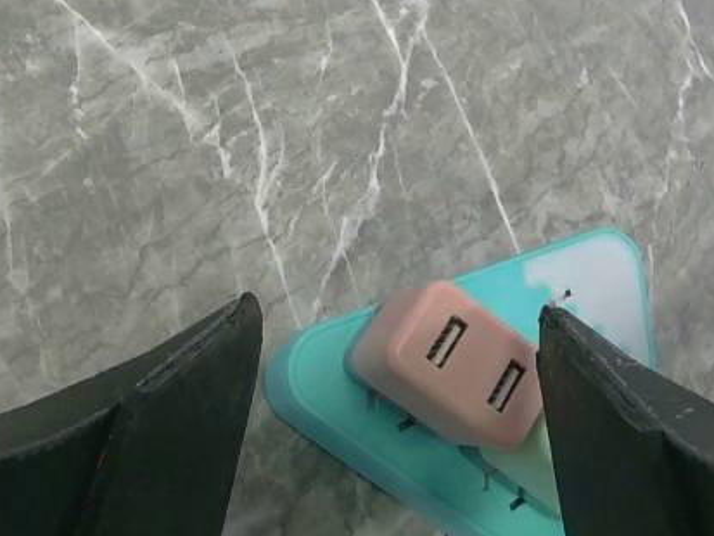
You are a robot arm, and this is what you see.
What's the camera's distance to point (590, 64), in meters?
Approximately 0.358 meters.
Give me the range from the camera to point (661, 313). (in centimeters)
Maybe 30.4 centimeters.
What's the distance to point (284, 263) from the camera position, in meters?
Around 0.236 meters.
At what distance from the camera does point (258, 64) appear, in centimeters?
Roughly 26.5 centimeters from the viewpoint.
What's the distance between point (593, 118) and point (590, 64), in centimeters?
approx 3.9 centimeters
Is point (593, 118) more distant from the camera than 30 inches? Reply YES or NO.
NO
